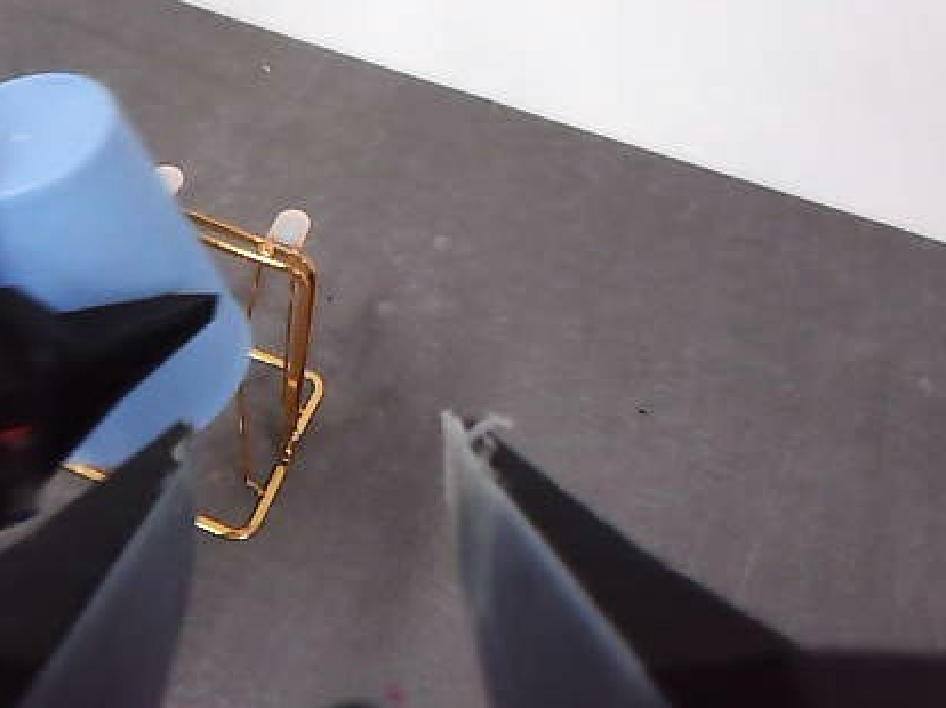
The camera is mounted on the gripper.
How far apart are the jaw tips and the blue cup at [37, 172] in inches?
I'd put it at 7.0 inches.

